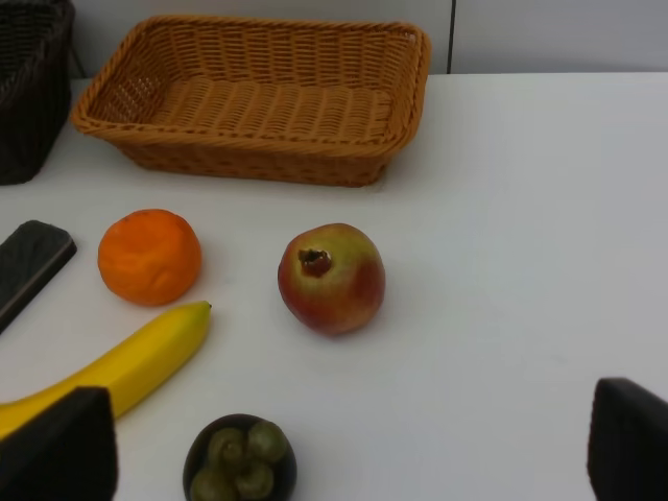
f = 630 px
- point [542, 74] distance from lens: 0.648 metres
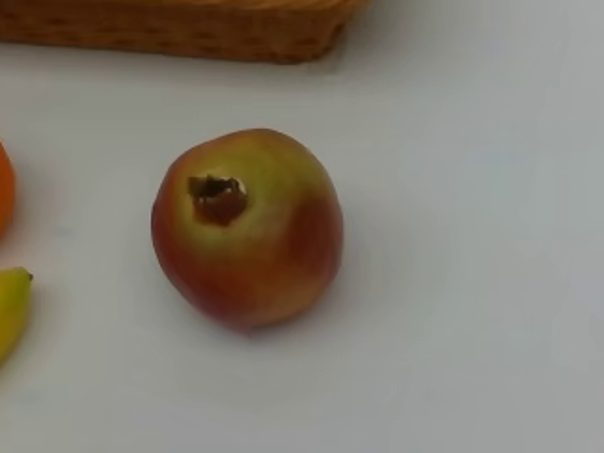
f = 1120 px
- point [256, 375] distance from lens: 0.441 metres
